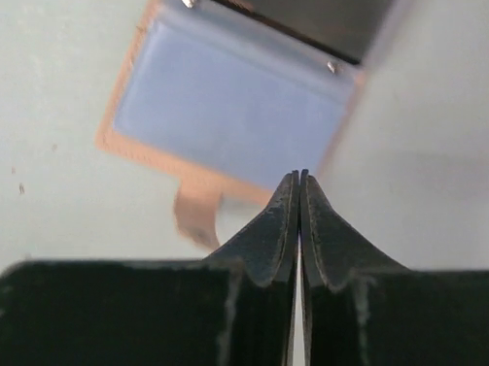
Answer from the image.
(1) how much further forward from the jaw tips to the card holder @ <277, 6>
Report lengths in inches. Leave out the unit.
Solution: 2.9
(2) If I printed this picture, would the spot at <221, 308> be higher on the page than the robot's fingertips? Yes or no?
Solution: No
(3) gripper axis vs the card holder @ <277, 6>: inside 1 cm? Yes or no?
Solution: No
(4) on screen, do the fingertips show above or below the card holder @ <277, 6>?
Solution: Below
